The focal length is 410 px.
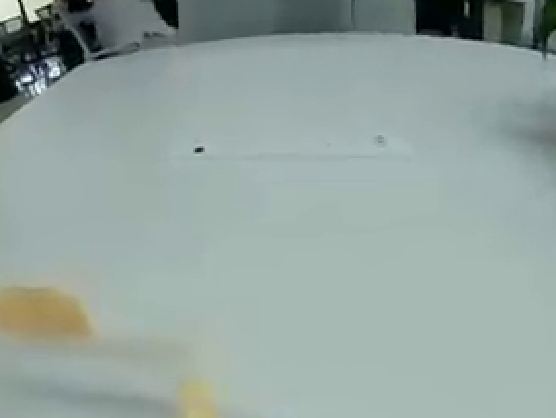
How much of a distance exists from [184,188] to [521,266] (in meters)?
0.316

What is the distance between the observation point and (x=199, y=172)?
418 mm

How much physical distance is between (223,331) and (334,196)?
167 millimetres

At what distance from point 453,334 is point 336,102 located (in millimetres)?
368

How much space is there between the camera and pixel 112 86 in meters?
0.713

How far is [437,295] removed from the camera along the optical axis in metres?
0.268

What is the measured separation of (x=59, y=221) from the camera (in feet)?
1.226

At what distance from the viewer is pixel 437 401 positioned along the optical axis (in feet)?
0.676

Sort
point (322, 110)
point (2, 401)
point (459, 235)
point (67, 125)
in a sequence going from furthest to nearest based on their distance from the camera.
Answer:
point (67, 125) > point (322, 110) > point (459, 235) > point (2, 401)

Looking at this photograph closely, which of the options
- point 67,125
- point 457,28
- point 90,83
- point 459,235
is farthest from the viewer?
point 457,28

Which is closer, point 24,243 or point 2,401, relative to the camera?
point 2,401

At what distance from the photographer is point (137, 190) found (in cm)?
40.4

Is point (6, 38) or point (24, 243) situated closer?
point (24, 243)

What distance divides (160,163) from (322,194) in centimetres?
19.0

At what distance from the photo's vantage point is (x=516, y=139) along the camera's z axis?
43.7 cm

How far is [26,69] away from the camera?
3679mm

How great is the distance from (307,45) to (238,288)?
24.70 inches

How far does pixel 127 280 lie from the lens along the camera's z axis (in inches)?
11.84

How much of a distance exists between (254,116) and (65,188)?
25.1cm

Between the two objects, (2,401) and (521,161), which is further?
(521,161)

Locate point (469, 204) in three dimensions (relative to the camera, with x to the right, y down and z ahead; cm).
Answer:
(17.6, -0.8, 34.6)

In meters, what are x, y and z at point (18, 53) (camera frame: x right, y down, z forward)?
(-2.810, -1.861, 3.726)

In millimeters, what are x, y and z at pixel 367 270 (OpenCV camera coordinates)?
(66, 43, 293)
